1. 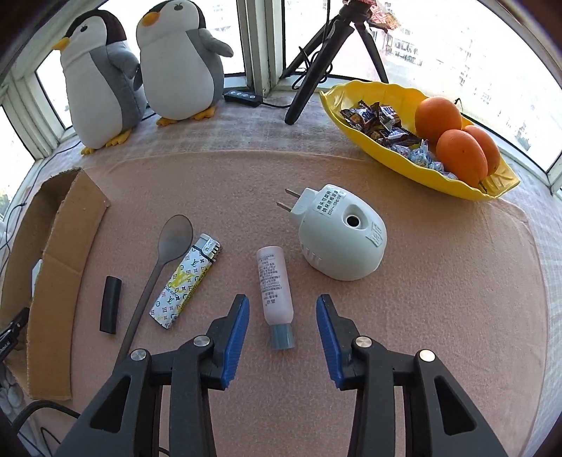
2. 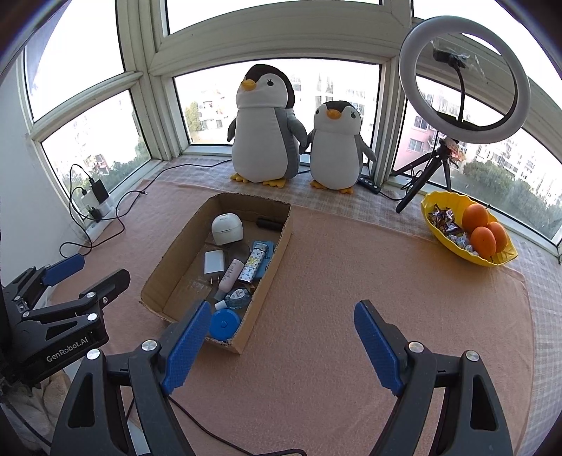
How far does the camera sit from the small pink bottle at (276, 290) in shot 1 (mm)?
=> 140 millimeters.
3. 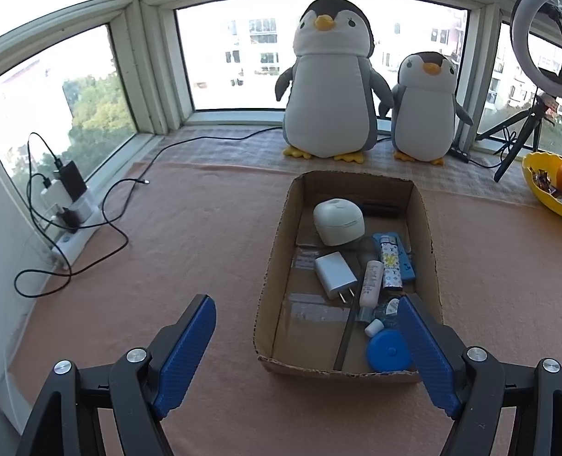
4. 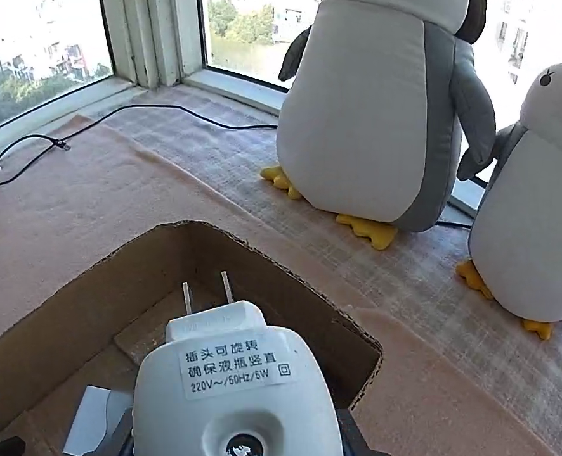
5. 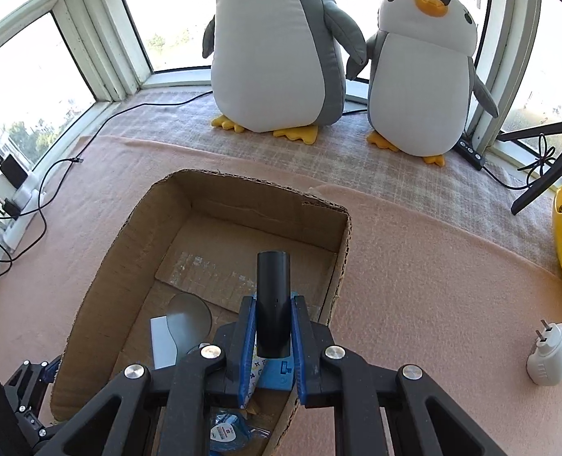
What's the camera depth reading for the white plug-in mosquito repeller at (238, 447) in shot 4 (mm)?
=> 75 millimeters, roughly.
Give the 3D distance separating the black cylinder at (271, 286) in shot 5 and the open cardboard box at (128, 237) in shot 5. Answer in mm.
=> It's about 143 millimeters.
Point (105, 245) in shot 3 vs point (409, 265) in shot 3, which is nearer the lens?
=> It's point (409, 265) in shot 3.
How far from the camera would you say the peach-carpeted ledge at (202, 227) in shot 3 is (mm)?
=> Maybe 418 millimeters.
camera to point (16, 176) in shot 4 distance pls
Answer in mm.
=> Around 430 millimeters.
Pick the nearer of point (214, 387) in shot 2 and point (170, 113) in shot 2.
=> Point (214, 387) in shot 2 is nearer the lens.
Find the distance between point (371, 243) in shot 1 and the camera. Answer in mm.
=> Somewhere near 126 millimeters.
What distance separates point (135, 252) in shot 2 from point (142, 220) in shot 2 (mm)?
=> Close to 112 millimeters.
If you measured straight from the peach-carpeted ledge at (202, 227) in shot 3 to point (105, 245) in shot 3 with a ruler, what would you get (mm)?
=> It's about 179 millimeters.
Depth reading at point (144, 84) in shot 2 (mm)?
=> Depth: 458 millimeters.
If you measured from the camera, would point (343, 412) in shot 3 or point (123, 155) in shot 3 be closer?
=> Point (343, 412) in shot 3 is nearer the lens.
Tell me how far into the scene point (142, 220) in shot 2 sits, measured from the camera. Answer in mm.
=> About 480 millimeters from the camera.
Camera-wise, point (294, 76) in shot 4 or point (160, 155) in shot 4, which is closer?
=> Pretty sure it's point (294, 76) in shot 4.
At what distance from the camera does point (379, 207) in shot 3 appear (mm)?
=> Maybe 385 millimeters.
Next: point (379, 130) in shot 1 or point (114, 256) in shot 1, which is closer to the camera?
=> Looks like point (114, 256) in shot 1.
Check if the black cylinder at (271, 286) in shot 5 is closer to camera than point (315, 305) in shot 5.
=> yes
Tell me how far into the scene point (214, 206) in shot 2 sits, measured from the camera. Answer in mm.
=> 422 millimeters from the camera.
